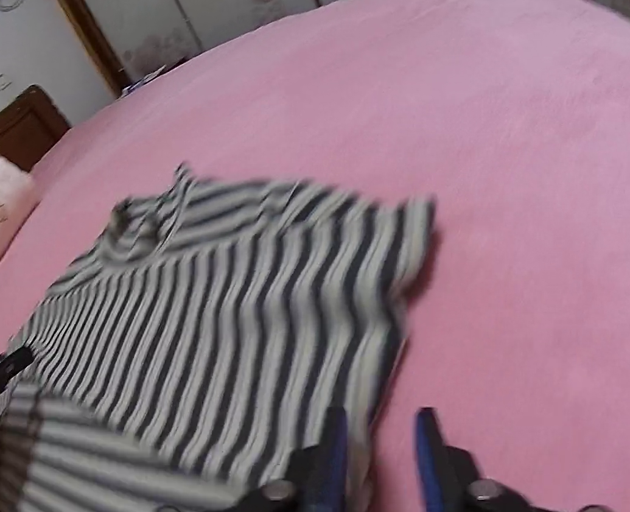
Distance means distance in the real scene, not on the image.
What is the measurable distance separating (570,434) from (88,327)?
344mm

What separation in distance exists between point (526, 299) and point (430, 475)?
10.3 centimetres

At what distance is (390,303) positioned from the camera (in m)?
0.165

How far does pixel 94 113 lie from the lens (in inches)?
72.44

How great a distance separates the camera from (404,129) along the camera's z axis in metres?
0.279

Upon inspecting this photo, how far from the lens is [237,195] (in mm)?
282

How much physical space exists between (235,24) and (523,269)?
2.078 m

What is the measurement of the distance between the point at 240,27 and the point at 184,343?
79.28 inches

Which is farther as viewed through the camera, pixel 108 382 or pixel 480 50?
pixel 480 50

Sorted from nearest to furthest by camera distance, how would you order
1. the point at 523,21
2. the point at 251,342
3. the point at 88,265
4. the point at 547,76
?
the point at 251,342 < the point at 547,76 < the point at 88,265 < the point at 523,21

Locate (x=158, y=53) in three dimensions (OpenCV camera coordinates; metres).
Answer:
(-0.967, -1.230, 1.847)

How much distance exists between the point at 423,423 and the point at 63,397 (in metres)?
0.286

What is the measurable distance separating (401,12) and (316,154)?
0.556 meters

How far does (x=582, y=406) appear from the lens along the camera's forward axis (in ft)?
0.351

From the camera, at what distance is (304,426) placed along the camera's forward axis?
0.483 feet

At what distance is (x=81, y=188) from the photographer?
673 mm

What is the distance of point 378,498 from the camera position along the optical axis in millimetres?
121

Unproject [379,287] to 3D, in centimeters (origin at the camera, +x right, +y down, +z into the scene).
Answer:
(3.0, 1.4, 17.1)

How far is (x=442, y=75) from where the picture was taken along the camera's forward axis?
1.092 ft

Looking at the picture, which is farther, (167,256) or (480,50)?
(480,50)

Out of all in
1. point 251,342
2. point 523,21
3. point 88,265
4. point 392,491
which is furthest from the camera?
point 523,21

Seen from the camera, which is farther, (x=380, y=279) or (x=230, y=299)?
(x=230, y=299)

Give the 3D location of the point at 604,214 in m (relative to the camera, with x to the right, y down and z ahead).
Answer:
(0.153, -0.030, 0.156)
